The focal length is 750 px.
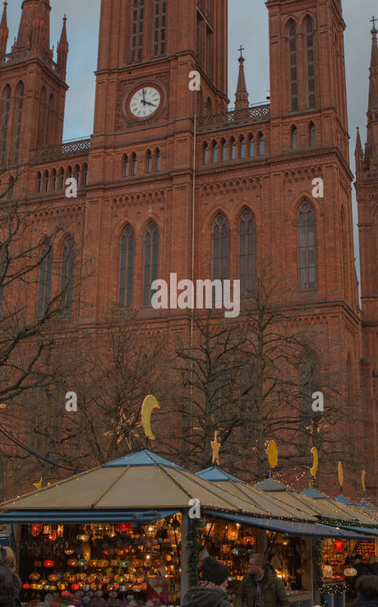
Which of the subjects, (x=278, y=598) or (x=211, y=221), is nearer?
(x=278, y=598)

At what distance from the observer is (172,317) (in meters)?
39.7

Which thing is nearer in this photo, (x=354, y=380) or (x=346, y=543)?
(x=346, y=543)

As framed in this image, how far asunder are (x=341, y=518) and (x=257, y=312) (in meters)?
14.4

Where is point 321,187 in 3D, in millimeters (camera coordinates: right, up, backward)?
(6916, 6040, -39468)

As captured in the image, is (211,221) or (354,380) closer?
(354,380)

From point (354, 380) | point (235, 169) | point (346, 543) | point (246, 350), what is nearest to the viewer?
point (346, 543)

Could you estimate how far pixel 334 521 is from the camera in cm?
1686

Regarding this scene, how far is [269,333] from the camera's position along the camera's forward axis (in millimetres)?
28982

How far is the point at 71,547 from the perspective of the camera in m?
13.6

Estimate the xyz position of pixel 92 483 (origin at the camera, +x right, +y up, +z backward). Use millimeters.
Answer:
(-1576, -2935, -12218)

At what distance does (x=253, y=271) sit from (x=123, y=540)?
89.5 feet

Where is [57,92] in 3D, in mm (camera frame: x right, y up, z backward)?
(-9123, 14565, -52905)

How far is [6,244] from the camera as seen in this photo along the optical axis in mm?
17057

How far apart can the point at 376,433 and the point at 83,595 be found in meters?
39.1

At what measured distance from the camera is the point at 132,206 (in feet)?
142

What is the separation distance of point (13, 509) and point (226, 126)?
34.4 meters

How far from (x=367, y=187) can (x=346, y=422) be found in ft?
127

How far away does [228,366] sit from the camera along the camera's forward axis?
29692 mm

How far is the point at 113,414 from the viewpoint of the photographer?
23307 millimetres

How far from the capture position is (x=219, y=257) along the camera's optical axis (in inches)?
1628

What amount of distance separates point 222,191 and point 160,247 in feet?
15.2

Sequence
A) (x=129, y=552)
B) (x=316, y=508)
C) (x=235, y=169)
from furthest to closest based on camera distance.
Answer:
(x=235, y=169) → (x=316, y=508) → (x=129, y=552)
